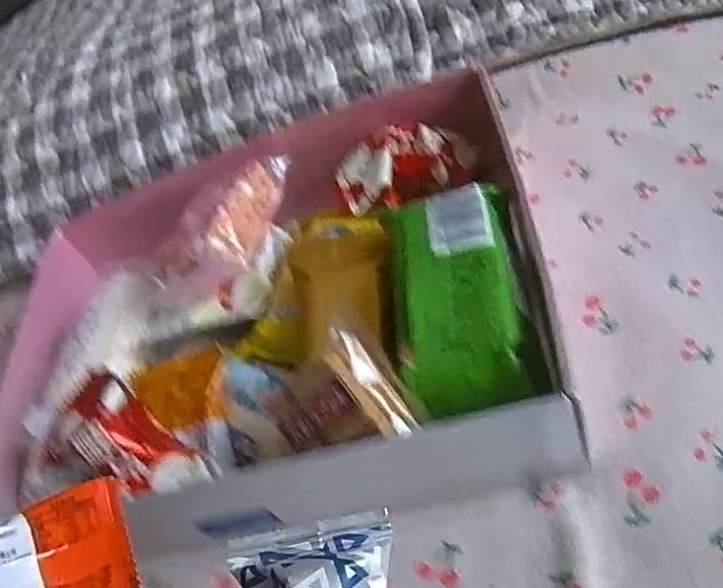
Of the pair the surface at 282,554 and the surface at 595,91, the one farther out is the surface at 595,91.
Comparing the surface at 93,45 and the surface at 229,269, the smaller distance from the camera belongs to the surface at 229,269.
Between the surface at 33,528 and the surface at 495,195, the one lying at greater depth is the surface at 495,195.
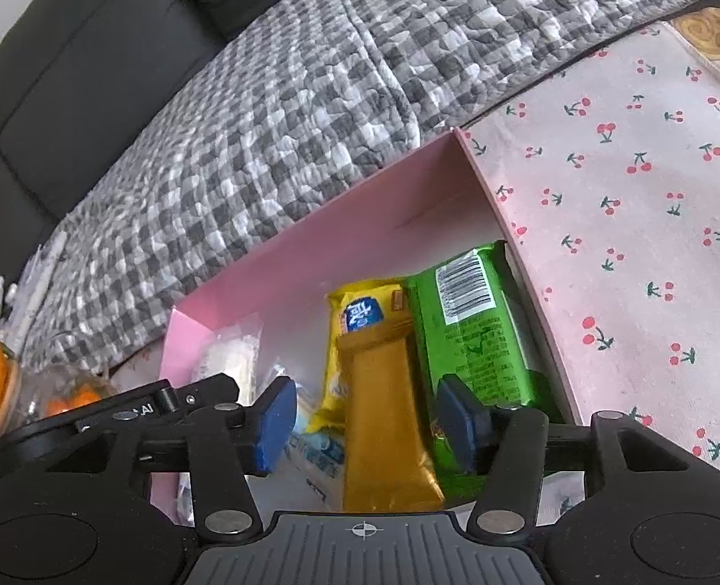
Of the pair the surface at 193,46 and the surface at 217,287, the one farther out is the surface at 193,46.
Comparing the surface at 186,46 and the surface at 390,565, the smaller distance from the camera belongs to the surface at 390,565.
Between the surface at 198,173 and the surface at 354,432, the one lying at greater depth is the surface at 198,173.
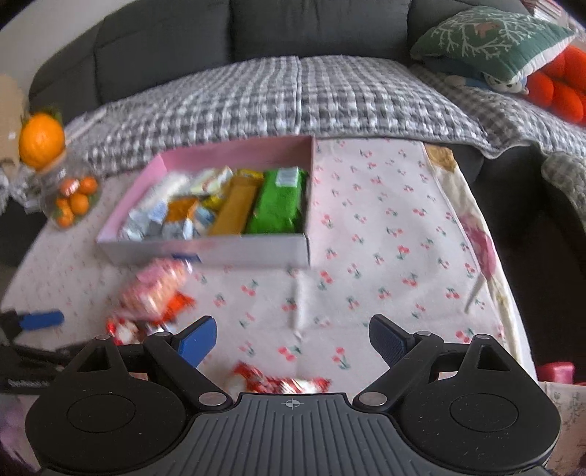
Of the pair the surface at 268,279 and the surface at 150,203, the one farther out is the surface at 150,203.
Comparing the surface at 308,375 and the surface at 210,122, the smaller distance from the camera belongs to the surface at 308,375.
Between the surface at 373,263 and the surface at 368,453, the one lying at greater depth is the surface at 373,263.
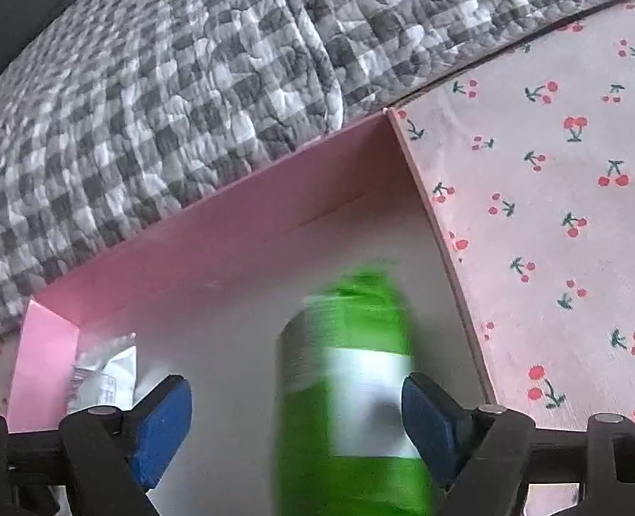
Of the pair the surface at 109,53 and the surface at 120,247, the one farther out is the surface at 109,53.
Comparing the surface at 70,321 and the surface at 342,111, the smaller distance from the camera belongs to the surface at 342,111.
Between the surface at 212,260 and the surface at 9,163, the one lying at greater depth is the surface at 9,163.
